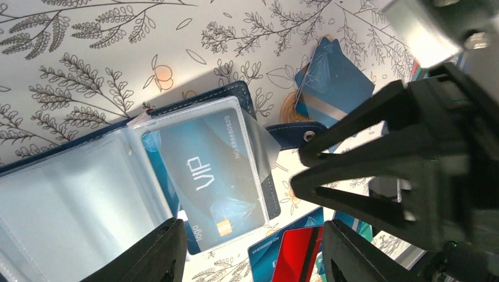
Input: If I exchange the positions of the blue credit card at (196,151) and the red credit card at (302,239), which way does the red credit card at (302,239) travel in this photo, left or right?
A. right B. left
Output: B
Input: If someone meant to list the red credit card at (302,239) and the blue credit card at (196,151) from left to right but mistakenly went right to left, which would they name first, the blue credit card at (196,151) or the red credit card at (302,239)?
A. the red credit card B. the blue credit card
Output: A
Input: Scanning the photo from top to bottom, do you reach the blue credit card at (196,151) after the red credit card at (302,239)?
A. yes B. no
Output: B
